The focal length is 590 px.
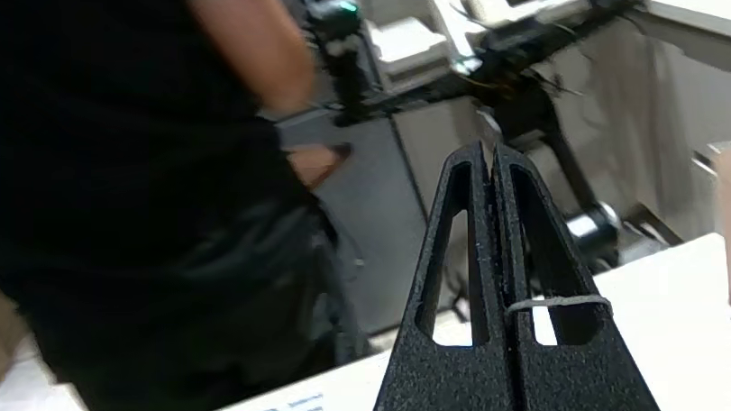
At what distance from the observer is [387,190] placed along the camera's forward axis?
5.798 feet

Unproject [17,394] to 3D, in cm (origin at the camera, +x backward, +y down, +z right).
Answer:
(-219.4, 65.1, -118.5)

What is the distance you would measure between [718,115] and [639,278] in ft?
2.936

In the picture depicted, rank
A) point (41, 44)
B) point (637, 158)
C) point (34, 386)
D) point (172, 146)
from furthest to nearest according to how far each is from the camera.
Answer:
1. point (34, 386)
2. point (637, 158)
3. point (172, 146)
4. point (41, 44)

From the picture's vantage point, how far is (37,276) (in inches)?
25.25

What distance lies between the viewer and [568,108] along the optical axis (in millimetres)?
1683

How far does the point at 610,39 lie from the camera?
62.63 inches

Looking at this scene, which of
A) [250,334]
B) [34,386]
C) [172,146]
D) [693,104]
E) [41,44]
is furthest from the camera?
[34,386]

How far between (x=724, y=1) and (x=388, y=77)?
0.849 metres

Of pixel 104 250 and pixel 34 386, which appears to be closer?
pixel 104 250

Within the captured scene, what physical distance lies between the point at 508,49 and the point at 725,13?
0.422 meters

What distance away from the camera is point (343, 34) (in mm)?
1069

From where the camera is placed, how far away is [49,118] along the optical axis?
22.35 inches

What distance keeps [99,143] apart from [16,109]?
2.76 inches

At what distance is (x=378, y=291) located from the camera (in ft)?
6.243

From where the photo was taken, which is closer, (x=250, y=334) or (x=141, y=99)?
(x=141, y=99)

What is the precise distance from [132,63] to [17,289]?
0.280 metres

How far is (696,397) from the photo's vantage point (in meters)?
0.403

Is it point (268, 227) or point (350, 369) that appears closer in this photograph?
point (350, 369)

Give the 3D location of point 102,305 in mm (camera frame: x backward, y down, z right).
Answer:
(-651, 104, -270)

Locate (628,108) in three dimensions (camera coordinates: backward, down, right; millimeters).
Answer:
(-1649, -286, 778)

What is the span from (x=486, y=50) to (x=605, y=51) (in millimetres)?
654

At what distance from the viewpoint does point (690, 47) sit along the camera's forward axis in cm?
121.8
